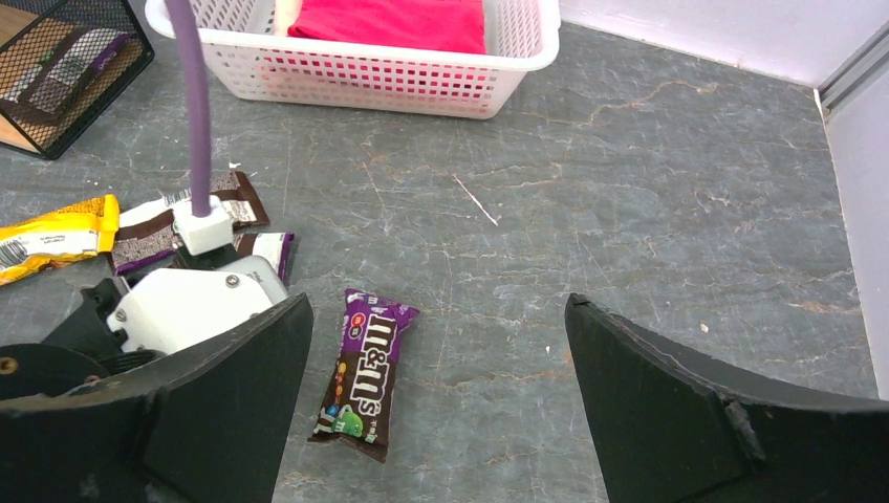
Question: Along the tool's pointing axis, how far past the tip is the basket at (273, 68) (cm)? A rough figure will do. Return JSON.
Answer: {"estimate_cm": 30}

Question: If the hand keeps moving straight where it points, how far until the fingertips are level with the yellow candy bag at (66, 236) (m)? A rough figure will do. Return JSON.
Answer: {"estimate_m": 0.14}

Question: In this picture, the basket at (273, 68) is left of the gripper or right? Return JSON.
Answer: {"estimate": "left"}

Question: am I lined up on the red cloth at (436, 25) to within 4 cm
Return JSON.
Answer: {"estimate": false}

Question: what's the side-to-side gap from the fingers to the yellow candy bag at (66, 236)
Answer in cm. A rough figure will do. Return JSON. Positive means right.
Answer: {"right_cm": -28}

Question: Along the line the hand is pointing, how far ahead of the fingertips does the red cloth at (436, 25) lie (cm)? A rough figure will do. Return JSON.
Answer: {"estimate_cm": 40}

